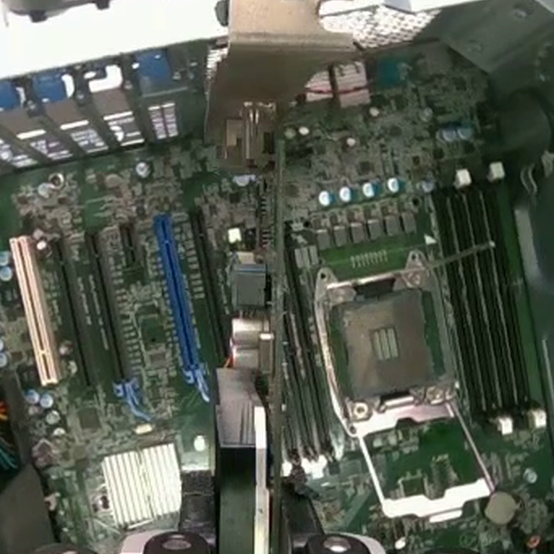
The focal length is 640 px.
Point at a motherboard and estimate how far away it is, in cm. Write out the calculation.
Pixel: (122, 259)
Endpoints: (23, 398), (522, 283)
Size in the image = √((522 - 23)² + (398 - 283)²) = 512 px
Actual size ≈ 30.5 cm
Depth = focal length · actual size / size in the image = 640 · 30.5 / 512 = 38.1 cm
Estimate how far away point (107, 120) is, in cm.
29.7
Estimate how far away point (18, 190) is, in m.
0.374
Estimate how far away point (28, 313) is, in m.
0.363
